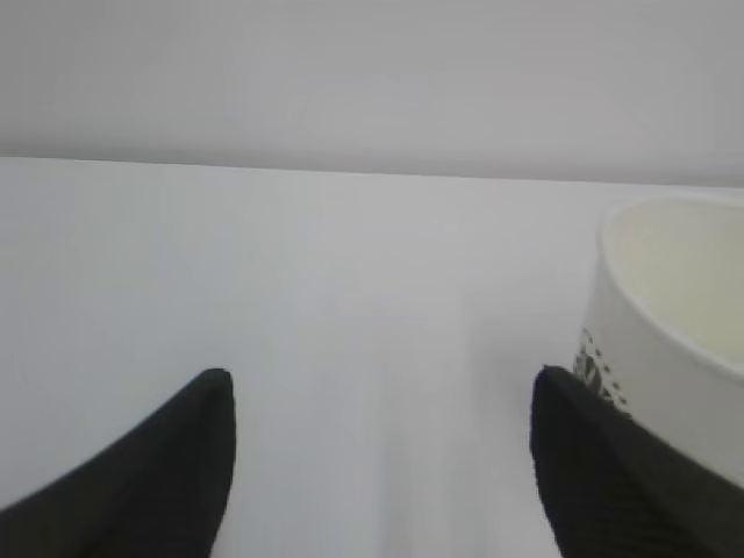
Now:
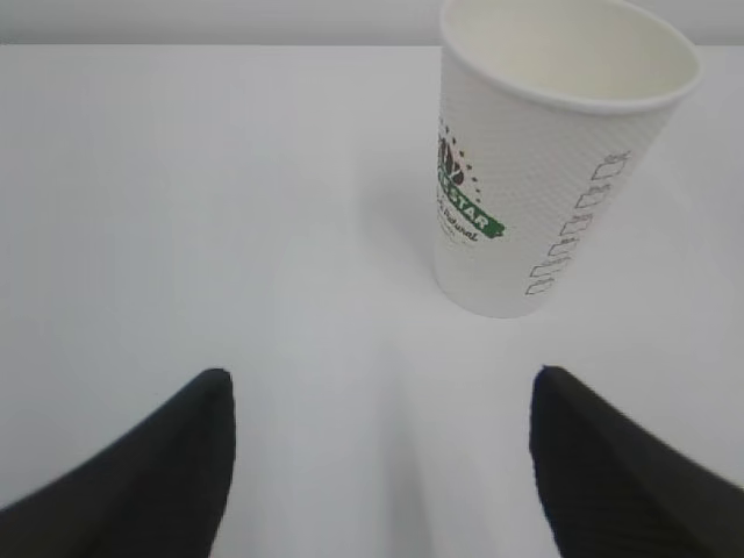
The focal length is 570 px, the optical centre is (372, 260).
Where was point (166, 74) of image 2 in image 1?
[282, 204]
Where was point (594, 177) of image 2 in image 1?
out of view
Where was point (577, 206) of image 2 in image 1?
out of view
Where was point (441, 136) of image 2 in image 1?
[586, 352]
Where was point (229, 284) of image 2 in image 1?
[334, 461]
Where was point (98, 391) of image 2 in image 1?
out of view
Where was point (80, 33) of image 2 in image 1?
[205, 154]
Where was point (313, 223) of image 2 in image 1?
[423, 391]
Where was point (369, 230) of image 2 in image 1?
[482, 405]
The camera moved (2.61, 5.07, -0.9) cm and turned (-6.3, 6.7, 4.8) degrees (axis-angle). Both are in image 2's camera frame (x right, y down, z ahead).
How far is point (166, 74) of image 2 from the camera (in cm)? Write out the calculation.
Same point in image 1: (282, 204)
Lens distortion: small
Without the rotation = (282, 204) rotated by (6.3, -6.7, -4.8) degrees = (203, 148)
Disparity in y = 148 - 74 = 74 px
Pixels from centre = 148 - 260 = -112 px
Depth = (focal length * move down - pixels from centre * move ahead) / disparity = (570 * 5.07 - (-112) * (-0.9)) / 74 = (2889.9 - 100.8) / 74 = 2789.1 / 74 = 37.7 cm
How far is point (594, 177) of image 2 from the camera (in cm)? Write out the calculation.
Same point in image 1: out of view, so can't triangulate
Depth ≈ 18.7 cm
